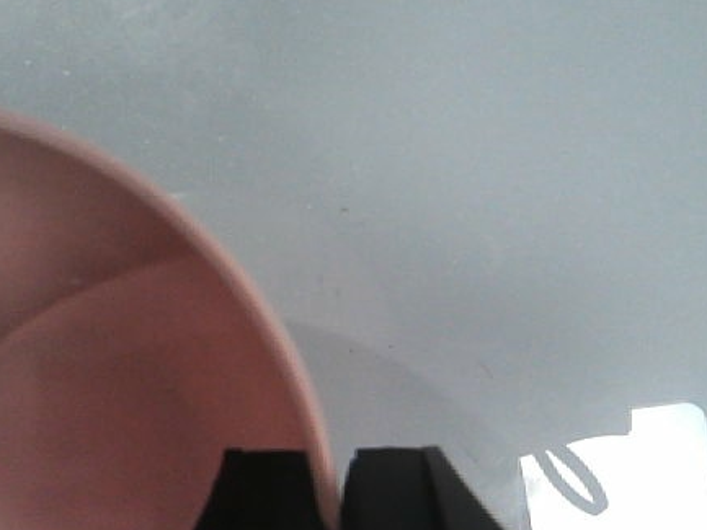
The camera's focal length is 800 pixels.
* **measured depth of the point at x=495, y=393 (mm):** 200
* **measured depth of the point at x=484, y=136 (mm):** 200
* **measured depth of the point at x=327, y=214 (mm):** 203
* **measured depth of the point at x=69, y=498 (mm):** 176
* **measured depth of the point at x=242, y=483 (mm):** 102
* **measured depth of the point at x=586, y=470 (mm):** 199
